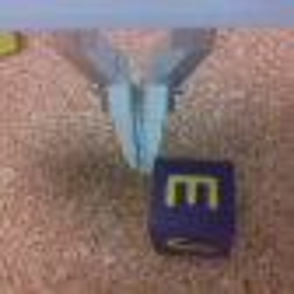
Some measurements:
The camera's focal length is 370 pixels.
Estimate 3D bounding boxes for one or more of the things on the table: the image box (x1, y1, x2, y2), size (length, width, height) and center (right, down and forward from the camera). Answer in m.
purple letter cube: [150, 158, 238, 256]; [0.036, 0.035, 0.033]; [0.021, 0.029, 0.170] m

